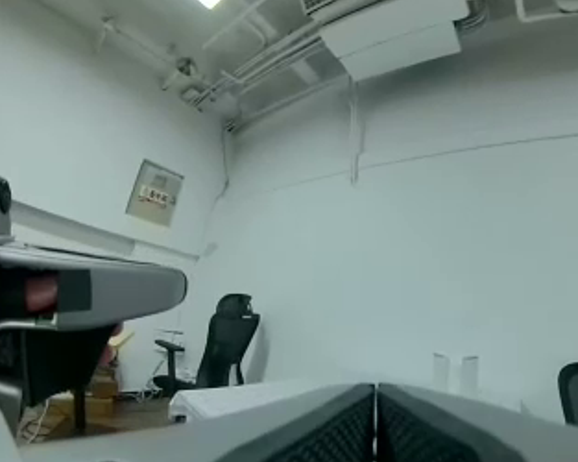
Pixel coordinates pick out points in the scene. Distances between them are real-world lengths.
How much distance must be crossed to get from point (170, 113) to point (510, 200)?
281.2cm

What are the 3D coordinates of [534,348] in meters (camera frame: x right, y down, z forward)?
(0.965, 0.484, 0.774)

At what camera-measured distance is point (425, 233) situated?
129.3 centimetres

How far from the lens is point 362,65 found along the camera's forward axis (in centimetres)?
164.0

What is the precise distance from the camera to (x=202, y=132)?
2.807 metres

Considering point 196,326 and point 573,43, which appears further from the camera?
point 196,326

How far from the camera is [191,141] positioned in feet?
8.964

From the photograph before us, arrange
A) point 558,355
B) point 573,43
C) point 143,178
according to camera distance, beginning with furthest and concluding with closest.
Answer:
point 143,178, point 573,43, point 558,355

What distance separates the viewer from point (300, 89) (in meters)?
2.425

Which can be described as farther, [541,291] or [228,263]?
[228,263]

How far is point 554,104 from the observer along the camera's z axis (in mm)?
938

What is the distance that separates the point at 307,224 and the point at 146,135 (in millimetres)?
1677

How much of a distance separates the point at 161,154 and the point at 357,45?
1.887 meters

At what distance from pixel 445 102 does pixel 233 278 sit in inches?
81.06

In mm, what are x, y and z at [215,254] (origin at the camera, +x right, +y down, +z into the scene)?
(-701, 212, 2718)

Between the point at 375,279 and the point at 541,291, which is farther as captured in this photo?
the point at 375,279

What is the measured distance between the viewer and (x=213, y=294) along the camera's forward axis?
2.559 m

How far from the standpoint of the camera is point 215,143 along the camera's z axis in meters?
2.903

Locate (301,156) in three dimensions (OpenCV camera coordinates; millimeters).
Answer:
(88, -589, 2203)

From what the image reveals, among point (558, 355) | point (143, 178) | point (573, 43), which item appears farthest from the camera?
point (143, 178)

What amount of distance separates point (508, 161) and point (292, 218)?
1455mm

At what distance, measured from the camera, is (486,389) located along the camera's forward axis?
868 mm

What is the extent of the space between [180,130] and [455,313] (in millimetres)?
2730
